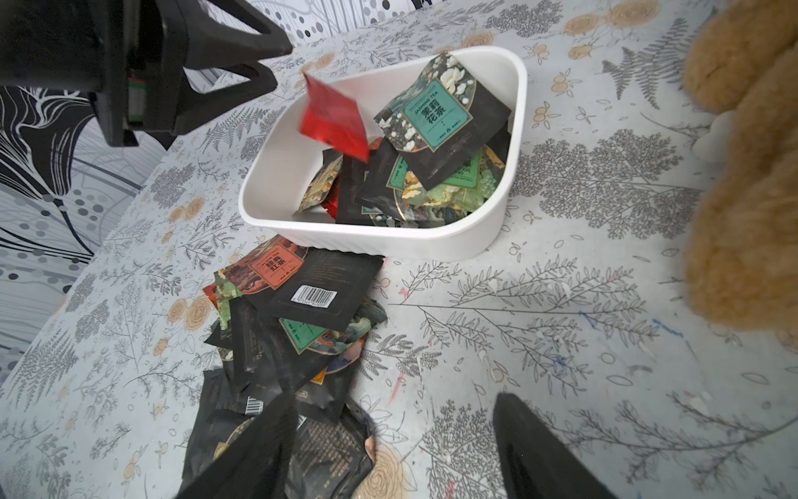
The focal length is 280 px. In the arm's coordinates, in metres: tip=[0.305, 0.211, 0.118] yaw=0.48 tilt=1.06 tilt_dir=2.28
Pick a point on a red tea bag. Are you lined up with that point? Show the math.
Red tea bag: pixel (332, 121)
Spot straight below the gripper: (458, 422)
Error right in the picture ~ -0.064 m
Error up in the picture ~ 0.199 m
Picture right, in the arm's axes = (cos(yaw), sin(yaw)) = (cos(0.48), sin(0.48)) = (0.887, 0.462)
Picture up, in the arm's axes = (-sin(yaw), cos(yaw)) = (-0.462, 0.887)
Move = error right * picture right + error up * picture up = -0.064 * (0.887, 0.462) + 0.199 * (-0.462, 0.887) = (-0.149, 0.147) m
New position = tip + move = (0.305, 0.211) + (-0.149, 0.147) = (0.156, 0.358) m
Distance to move = sqrt((-0.149)**2 + 0.147**2) = 0.209 m
Lined up (within 0.02 m)? 0.209 >= 0.02, so no
